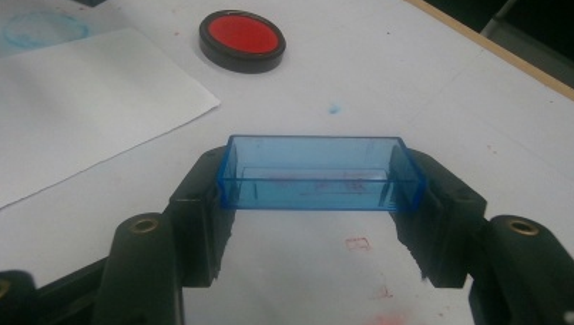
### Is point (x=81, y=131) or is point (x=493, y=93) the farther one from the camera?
point (x=493, y=93)

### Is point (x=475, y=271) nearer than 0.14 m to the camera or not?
yes

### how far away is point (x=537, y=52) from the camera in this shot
1.301 m

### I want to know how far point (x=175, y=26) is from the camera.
0.251 m

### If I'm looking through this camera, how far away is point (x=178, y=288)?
0.055 m

